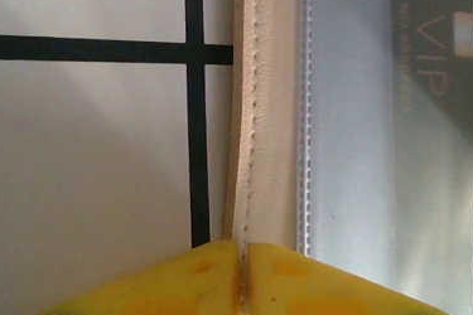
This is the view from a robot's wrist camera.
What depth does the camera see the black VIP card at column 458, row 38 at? 12.2 centimetres
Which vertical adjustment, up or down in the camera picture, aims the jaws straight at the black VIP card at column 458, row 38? up
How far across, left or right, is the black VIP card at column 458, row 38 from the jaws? right: 5.4 centimetres
